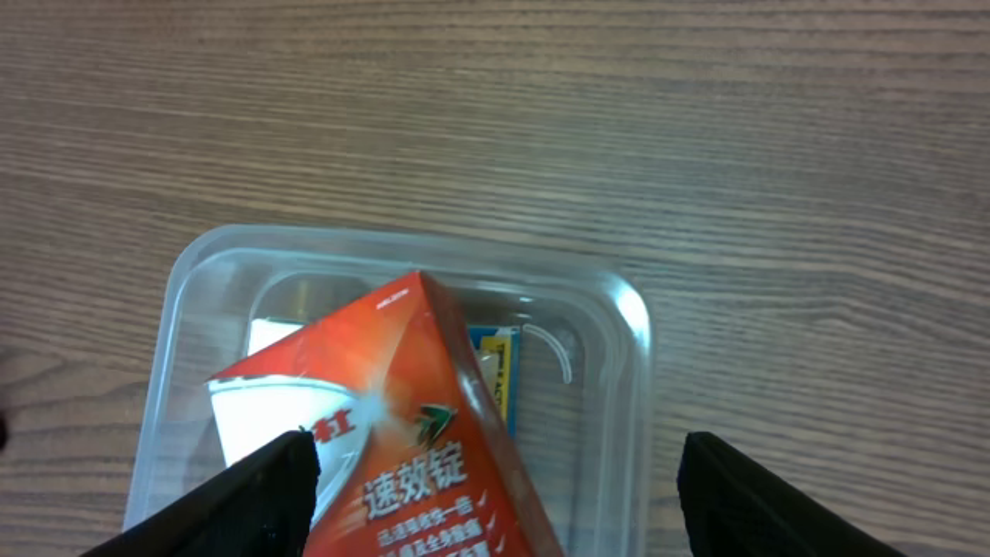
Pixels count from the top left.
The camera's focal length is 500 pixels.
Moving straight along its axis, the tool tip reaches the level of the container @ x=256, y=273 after 14.9 centimetres.
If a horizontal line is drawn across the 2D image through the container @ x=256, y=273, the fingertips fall below it.
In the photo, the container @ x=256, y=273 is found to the left of the gripper.
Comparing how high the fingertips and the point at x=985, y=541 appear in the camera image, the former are higher.
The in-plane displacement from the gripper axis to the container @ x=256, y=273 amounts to 11.5 centimetres left and 2.8 centimetres down.
